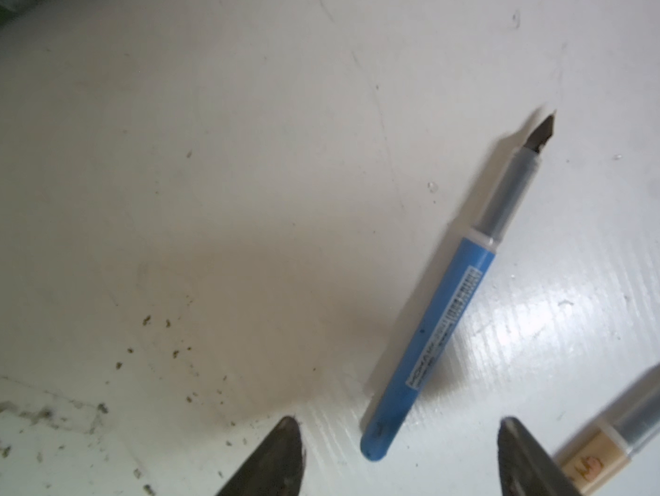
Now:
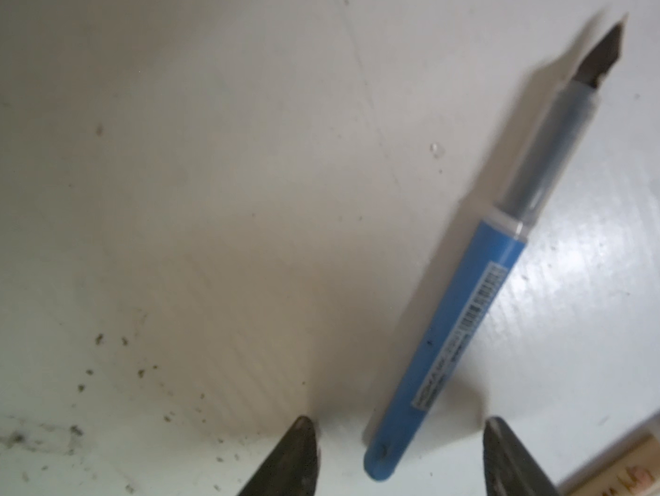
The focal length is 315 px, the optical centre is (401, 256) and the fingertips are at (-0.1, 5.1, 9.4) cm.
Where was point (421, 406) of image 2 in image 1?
[414, 385]
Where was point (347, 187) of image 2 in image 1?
[366, 208]
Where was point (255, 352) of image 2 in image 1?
[277, 339]
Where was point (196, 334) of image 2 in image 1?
[231, 320]
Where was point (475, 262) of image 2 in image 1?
[458, 267]
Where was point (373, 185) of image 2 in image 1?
[385, 208]
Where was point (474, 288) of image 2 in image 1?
[457, 286]
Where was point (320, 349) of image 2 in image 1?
[332, 337]
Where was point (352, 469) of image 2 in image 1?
[348, 455]
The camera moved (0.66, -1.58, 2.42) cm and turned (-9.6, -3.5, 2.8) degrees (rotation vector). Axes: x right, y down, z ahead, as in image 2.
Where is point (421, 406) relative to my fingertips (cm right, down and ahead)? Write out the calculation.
Match in image 1: (414, 385)
Lens distortion: small
With the camera's turn undone = (414, 385) rotated by (9.6, 3.5, -2.8) degrees = (437, 326)
Parallax in y = 326 − 406 = -80 px
Pixels from centre = 326 − 256 = 70 px
Depth = (focal length × move down − pixels from centre × move ahead) / parallax = (315 × (-1.58) − 70 × 2.42) / (-80) = (-497.7 − 169.4) / (-80) = -667.1 / (-80) = 8.3 cm
Right of the camera ≈ 0.5 cm
Down from the camera ≈ 3.7 cm
From the fingertips = (right, down, depth) − fingertips = (0.5, 3.7, 8.3) − (-0.1, 5.1, 9.4) = (0.6, -1.4, -1.1) cm
If I closed now, would that point be between the fingertips? maybe
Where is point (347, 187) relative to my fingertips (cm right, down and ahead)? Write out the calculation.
Match in image 1: (366, 208)
Lens distortion: small
With the camera's turn undone = (366, 208) rotated by (9.6, 3.5, -2.8) degrees = (381, 154)
Parallax in x = 381 − 347 = 34 px
Pixels from centre = 381 − 401 = -20 px
Depth = (focal length × move right − pixels from centre × move ahead) / parallax = (315 × 0.66 − (-20) × 2.42) / 34 = (207.9 − (-48.4)) / 34 = 256.3 / 34 = 7.5 cm
Right of the camera = (x − centre x) × depth / focal length = (347 − 401) × 7.5 / 315 = -1.3 cm
Down from the camera = (y − centre y) × depth / focal length = (187 − 256) × 7.5 / 315 = -1.6 cm
From the fingertips = (right, down, depth) − fingertips = (-1.3, -1.6, 7.5) − (-0.1, 5.1, 9.4) = (-1.2, -6.7, -1.9) cm
If I closed now, would that point be between the fingertips? no
